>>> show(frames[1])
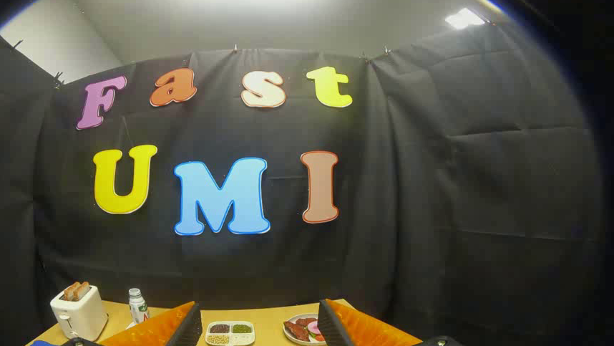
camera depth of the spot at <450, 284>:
61.5 cm
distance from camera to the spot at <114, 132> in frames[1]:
74.9 cm
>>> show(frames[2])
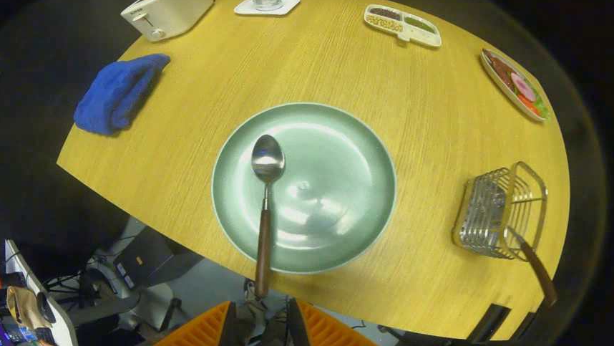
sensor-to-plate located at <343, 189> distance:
26.8 cm
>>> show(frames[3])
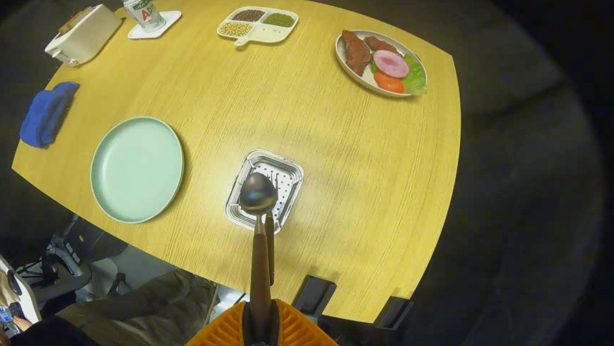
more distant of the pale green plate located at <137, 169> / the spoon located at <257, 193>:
the pale green plate
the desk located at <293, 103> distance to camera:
40.1 cm
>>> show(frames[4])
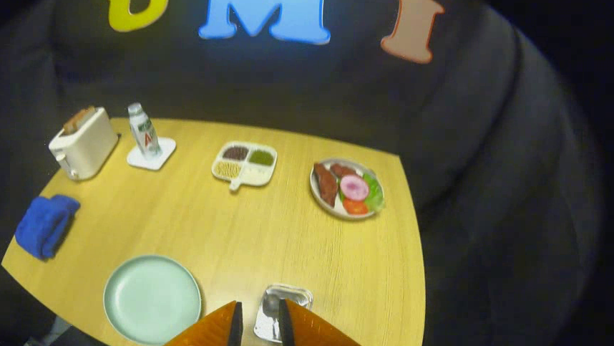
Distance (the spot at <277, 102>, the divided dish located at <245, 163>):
24.1 cm
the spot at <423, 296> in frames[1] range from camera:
67.7 cm
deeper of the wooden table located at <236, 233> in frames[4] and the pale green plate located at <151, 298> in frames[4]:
the wooden table
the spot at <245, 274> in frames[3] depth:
34.0 cm
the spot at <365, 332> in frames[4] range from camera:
33.7 cm
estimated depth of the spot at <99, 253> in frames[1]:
62.2 cm
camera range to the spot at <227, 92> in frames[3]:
39.2 cm
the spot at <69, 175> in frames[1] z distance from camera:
64.3 cm
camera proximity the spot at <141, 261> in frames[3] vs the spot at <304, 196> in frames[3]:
the spot at <304, 196> in frames[3]
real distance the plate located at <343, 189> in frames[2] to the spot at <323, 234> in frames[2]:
6.3 cm
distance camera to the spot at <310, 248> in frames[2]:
24.7 cm
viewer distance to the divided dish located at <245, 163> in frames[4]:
60.7 cm
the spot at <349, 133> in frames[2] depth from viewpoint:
28.2 cm
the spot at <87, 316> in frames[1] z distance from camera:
32.0 cm
